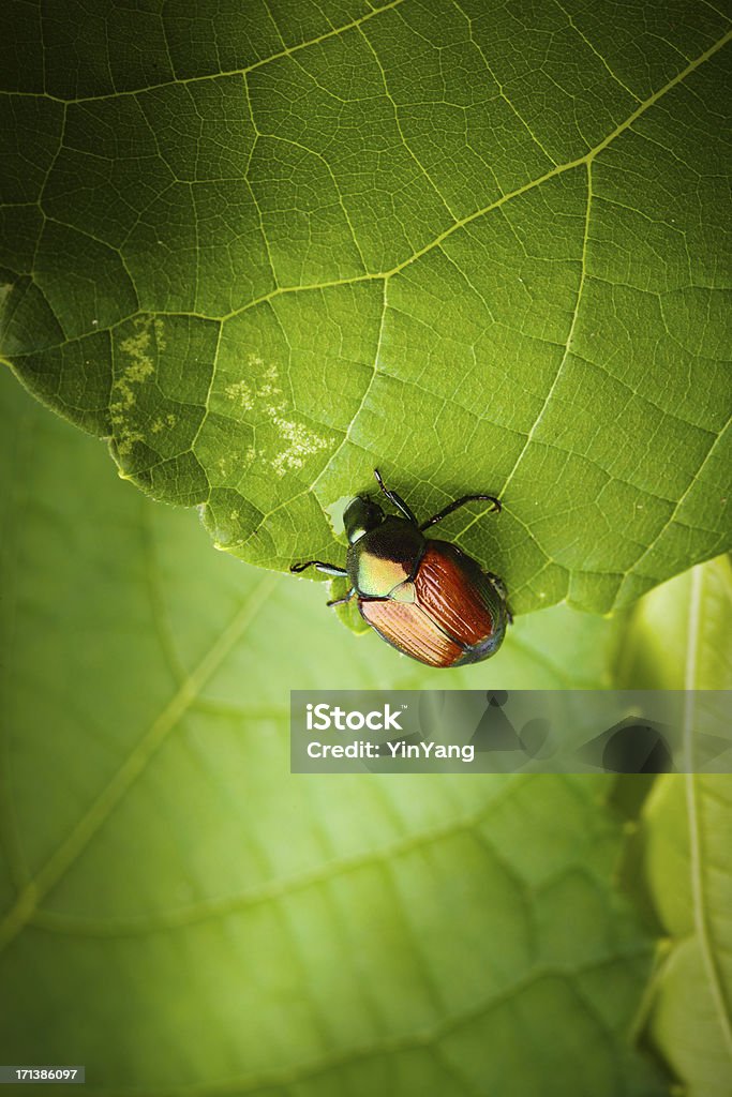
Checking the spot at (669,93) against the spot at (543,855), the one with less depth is the spot at (669,93).
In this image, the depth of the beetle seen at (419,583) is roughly 6.0 centimeters.
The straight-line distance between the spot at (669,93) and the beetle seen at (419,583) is 2.7 centimeters.
